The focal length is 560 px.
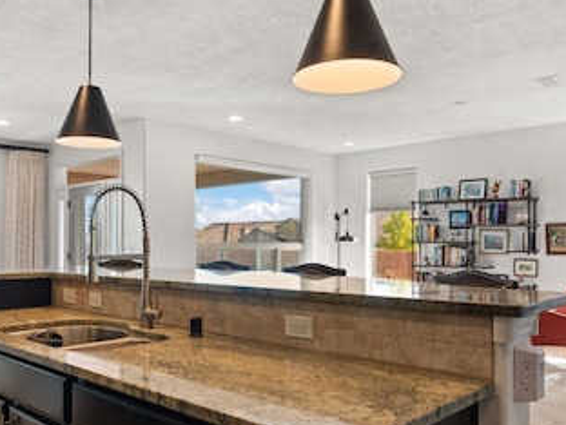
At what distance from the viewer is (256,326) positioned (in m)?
2.07

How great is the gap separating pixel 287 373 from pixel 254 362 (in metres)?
0.17

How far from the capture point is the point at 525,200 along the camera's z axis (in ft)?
23.7

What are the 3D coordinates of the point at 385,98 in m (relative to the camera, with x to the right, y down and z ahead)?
(0.99, -1.10, 5.70)

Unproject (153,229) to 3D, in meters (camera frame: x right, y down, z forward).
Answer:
(-1.48, 0.20, 6.23)

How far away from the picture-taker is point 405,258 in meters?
8.63

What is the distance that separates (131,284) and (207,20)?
187 centimetres

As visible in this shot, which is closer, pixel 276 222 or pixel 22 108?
pixel 22 108

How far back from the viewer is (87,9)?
133 inches

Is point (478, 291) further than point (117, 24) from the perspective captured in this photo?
No

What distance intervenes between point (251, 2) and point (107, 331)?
207 cm

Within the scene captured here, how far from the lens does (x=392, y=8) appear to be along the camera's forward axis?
3.48 metres

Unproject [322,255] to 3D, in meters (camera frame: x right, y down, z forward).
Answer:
(0.59, 0.69, 8.95)

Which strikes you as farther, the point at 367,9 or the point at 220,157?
the point at 220,157

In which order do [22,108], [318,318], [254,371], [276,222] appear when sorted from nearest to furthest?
[254,371]
[318,318]
[22,108]
[276,222]

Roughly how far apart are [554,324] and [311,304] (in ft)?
16.1

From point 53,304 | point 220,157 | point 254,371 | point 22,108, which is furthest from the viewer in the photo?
point 220,157

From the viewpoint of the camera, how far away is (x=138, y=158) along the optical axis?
626 cm

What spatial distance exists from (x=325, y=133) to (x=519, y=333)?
6.03 metres

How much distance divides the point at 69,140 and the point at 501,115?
500 cm

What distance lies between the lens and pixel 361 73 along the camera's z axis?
2033 mm

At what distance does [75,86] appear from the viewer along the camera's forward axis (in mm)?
4972

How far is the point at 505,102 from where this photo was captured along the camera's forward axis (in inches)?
232
